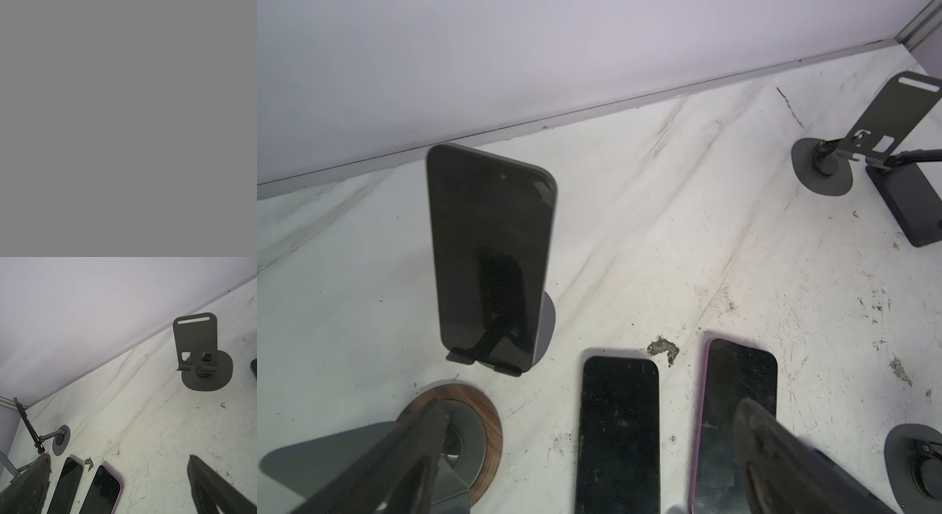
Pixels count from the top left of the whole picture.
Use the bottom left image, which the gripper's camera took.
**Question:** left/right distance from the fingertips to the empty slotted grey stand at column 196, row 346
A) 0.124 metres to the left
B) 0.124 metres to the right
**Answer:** B

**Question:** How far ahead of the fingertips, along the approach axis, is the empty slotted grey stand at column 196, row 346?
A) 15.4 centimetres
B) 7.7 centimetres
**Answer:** A

